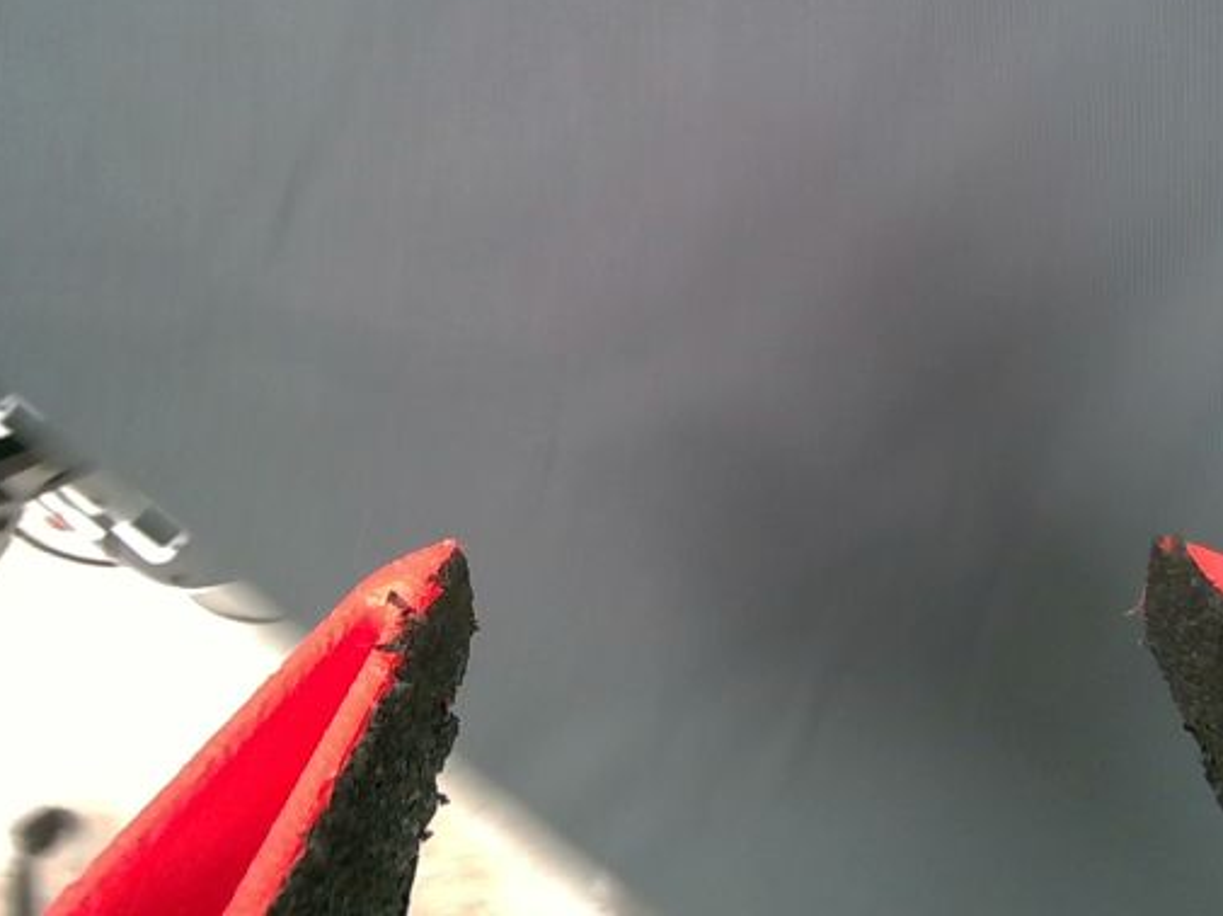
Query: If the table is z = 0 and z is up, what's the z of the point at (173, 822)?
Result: 13.6 centimetres
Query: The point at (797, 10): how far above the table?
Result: 0.0 centimetres
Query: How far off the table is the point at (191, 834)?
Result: 13.6 centimetres
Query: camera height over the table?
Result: 17.9 centimetres
